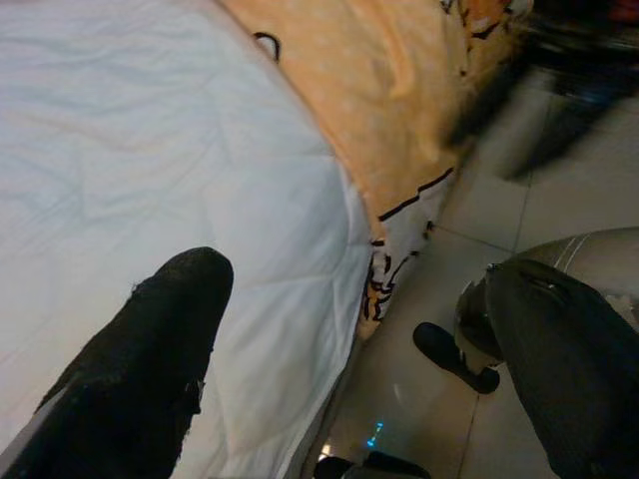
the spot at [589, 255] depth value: 0.335 meters.
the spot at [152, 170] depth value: 0.336 meters.
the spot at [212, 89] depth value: 0.368 meters.
